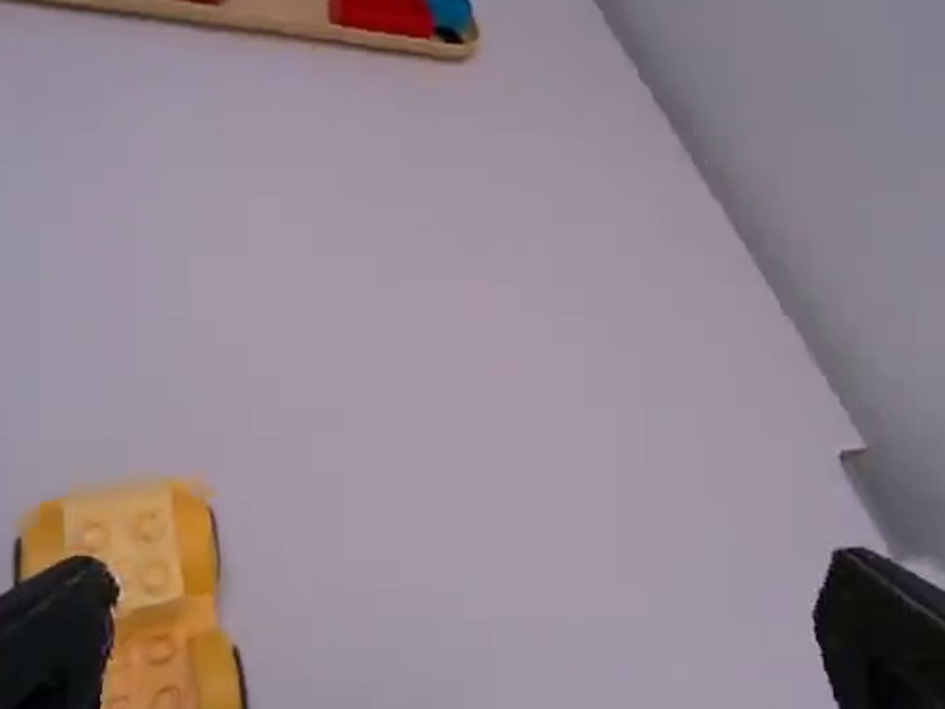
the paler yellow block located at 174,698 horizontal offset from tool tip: Left: 8.8 cm.
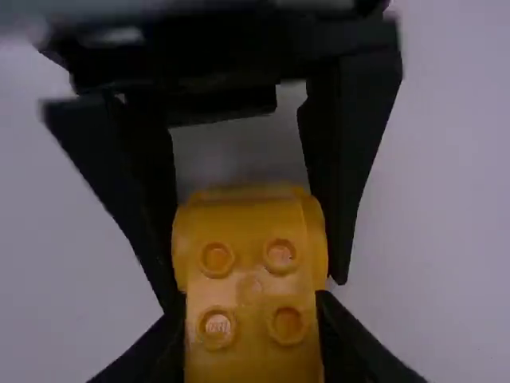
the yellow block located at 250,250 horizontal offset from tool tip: Left: 0.2 cm.
